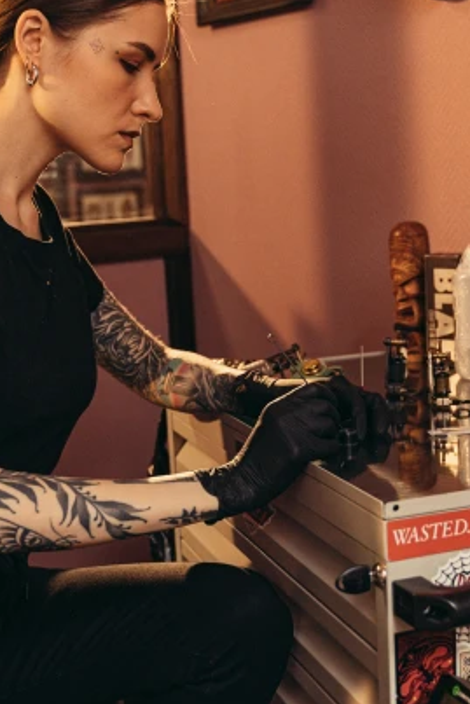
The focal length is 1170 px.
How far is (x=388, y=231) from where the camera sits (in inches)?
82.9

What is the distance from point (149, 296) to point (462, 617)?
5.84 ft

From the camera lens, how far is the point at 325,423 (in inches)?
50.2

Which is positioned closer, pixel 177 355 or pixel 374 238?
pixel 177 355

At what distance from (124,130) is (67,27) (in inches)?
5.5

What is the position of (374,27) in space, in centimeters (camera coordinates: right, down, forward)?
(24, -57, 206)

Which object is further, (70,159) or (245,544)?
(70,159)

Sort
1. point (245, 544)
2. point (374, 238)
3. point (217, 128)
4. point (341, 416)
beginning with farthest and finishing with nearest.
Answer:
point (217, 128) > point (374, 238) > point (245, 544) > point (341, 416)

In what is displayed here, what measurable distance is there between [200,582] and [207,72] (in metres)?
1.42

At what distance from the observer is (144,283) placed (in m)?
2.73

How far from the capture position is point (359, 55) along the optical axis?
6.92 ft

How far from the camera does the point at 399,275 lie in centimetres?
178

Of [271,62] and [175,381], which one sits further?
[271,62]

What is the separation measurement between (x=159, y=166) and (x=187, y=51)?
0.92ft

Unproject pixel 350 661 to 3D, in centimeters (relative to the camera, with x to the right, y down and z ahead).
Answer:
(13, 34, 129)

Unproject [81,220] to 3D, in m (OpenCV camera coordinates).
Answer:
(-0.36, -0.31, 2.73)

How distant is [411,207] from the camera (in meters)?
2.04

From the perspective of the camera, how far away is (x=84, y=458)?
105 inches

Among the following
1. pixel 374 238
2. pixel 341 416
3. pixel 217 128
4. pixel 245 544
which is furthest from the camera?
pixel 217 128

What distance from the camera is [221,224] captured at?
103 inches

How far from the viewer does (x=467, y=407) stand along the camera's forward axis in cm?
150

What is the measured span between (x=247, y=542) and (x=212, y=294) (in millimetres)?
1159

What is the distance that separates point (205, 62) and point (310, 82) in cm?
40
